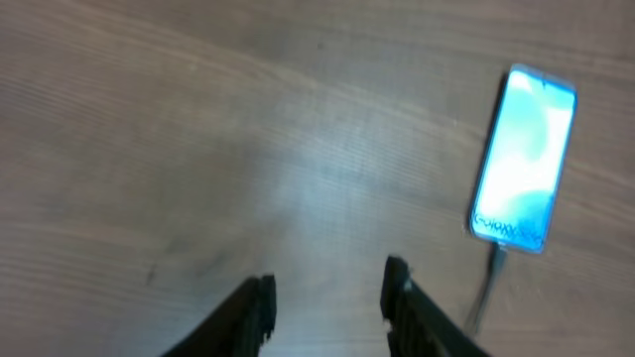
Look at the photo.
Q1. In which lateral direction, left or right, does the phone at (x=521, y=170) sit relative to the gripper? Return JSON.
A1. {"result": "right"}

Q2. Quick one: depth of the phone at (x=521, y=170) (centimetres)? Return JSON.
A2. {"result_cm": 29.2}

